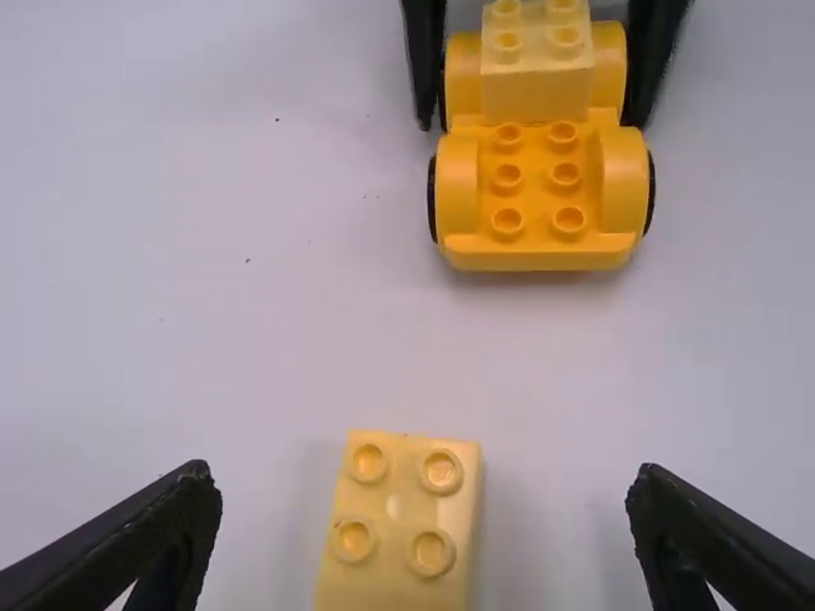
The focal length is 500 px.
[request] Left/right offset of the block seen at (400,541) with respect to the end effector?
[reply] 0.4 cm left.
[request] Looking at this wrist-camera photo, should the end effector go up or down to be pointed right at the block seen at (400,541)?
[reply] Down.
